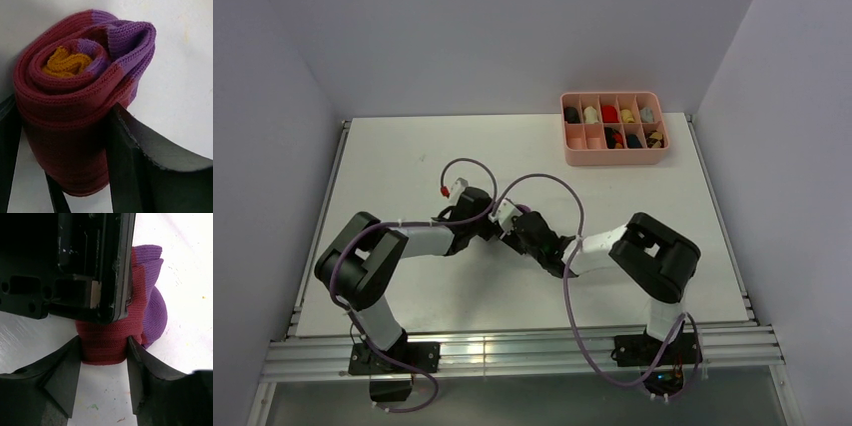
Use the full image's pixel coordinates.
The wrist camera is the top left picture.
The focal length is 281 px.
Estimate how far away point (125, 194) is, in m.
0.085
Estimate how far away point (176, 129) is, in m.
0.326
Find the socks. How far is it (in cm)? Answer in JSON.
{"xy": [81, 77], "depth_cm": 12.2}
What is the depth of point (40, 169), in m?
0.185
